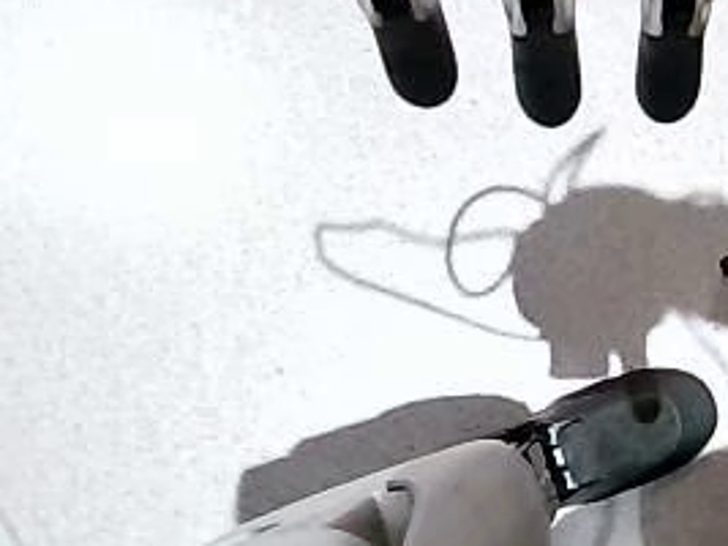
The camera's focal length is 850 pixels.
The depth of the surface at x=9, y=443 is 59 centimetres.
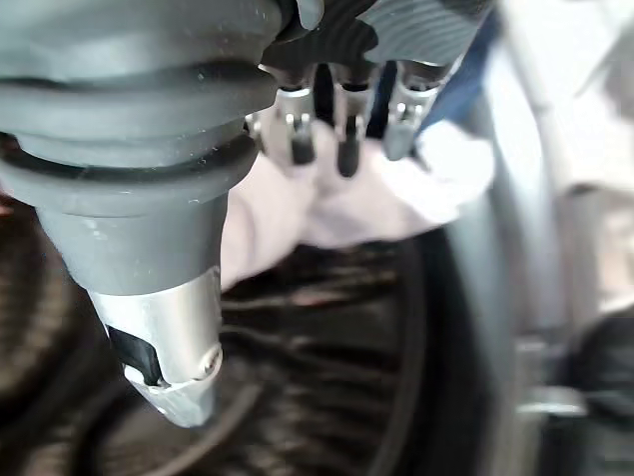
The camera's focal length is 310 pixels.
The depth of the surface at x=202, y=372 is 8 centimetres.
